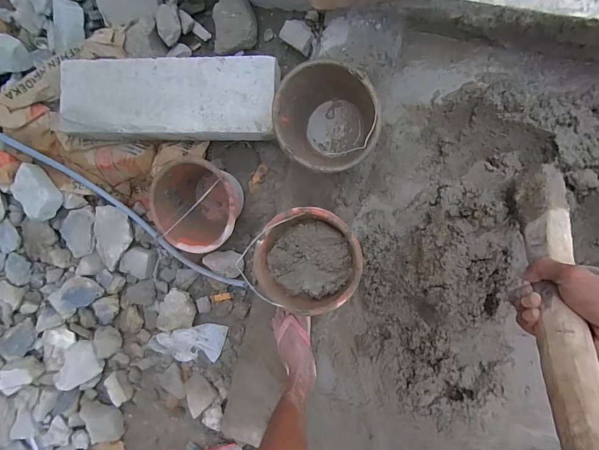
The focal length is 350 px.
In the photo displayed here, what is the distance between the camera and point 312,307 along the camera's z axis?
2.544 ft

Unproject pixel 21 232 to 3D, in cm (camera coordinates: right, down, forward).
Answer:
(-85.6, 2.2, 107.0)

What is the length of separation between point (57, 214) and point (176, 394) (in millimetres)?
641

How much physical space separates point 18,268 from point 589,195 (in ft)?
5.145

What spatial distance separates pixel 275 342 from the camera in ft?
3.041

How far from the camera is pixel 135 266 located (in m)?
1.028

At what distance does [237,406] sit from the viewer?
996mm

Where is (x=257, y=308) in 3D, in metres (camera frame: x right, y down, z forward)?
(-0.114, 0.229, 0.953)

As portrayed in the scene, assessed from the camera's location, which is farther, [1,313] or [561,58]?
[1,313]

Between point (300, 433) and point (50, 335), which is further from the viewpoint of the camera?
point (50, 335)

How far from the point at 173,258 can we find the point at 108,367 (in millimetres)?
395

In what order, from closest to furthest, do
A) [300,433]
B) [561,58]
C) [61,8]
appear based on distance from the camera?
[300,433] → [561,58] → [61,8]

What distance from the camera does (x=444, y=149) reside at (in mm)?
939

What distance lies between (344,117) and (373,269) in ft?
1.326

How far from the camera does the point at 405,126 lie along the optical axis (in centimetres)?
94.9

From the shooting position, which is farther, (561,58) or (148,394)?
(148,394)

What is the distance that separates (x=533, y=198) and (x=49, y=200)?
1164mm

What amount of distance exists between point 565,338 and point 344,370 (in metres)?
0.730

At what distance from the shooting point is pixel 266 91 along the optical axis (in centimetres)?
86.4

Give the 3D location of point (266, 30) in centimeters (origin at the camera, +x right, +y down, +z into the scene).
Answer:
(-9.3, -54.6, 97.8)

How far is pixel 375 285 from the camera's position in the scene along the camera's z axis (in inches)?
36.57

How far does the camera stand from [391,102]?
0.913m

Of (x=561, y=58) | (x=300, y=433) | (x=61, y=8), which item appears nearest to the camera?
(x=300, y=433)
